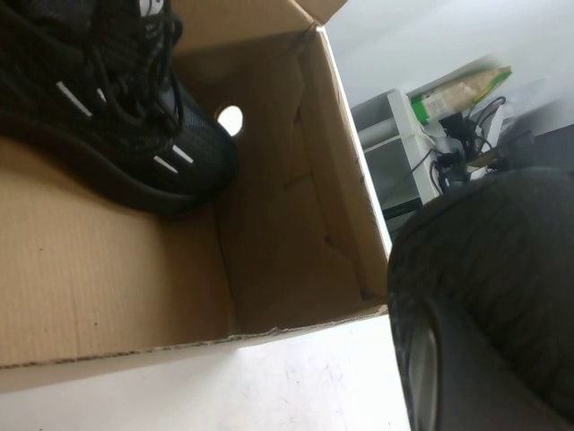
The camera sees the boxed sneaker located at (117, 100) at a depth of 27.4 centimeters.
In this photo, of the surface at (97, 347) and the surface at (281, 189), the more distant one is the surface at (281, 189).
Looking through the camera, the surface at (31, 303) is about 27.1 centimeters away.
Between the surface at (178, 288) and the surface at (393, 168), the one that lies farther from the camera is the surface at (393, 168).
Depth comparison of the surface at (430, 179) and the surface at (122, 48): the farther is the surface at (430, 179).
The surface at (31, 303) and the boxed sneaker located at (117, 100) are 10.9 centimeters apart.
